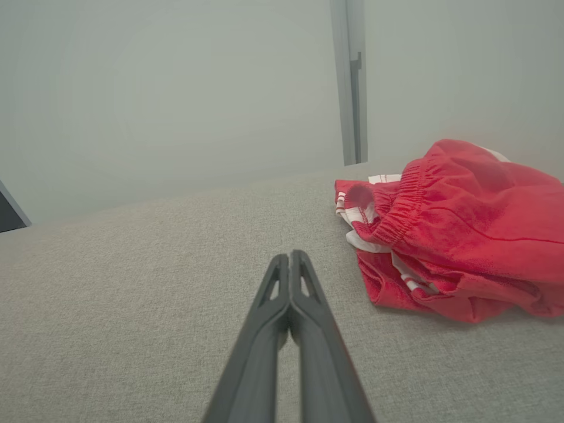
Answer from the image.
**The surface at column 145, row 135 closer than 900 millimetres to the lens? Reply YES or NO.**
YES

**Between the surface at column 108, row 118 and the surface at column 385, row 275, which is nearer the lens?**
The surface at column 385, row 275

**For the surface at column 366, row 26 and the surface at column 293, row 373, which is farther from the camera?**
The surface at column 366, row 26

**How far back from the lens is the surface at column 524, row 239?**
Approximately 187 millimetres

